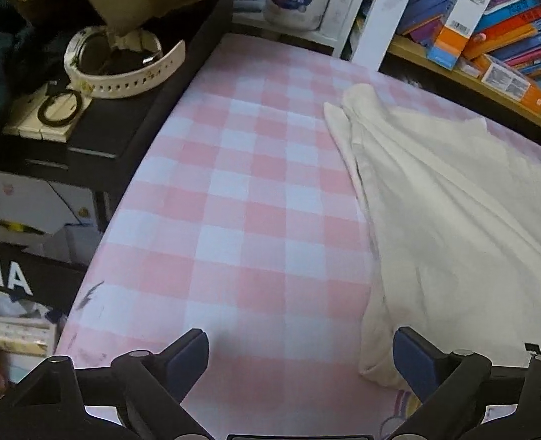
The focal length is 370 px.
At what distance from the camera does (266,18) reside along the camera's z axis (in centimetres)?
48.3

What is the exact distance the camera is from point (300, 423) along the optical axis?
147 mm

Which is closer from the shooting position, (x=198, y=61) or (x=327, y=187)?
(x=327, y=187)

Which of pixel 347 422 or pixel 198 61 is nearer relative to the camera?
pixel 347 422

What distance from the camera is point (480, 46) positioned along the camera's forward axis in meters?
0.473

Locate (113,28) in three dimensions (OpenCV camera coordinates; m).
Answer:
(-0.112, -0.135, 0.221)

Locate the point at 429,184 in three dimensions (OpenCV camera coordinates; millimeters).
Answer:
(126, -30, 278)

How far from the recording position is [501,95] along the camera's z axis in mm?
473

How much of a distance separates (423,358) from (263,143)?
212mm

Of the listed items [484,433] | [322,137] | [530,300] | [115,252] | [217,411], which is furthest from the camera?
[322,137]

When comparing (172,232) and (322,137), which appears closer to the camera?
(172,232)

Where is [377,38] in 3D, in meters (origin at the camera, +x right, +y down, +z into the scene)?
(0.132, -0.237, 0.427)

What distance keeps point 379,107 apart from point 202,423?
0.999 ft

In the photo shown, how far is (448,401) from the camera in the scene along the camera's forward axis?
0.224ft

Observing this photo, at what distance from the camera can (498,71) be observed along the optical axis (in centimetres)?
45.3

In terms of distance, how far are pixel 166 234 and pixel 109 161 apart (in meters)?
0.073

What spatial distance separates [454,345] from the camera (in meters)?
0.189

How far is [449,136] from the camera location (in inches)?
13.83

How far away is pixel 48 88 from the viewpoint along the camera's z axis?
0.245 m

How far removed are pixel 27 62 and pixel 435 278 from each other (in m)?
0.336

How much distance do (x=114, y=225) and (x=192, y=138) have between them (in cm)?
9.7

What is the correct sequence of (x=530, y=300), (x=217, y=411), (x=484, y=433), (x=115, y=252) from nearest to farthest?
(x=484, y=433), (x=217, y=411), (x=115, y=252), (x=530, y=300)

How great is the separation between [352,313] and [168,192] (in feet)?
0.429
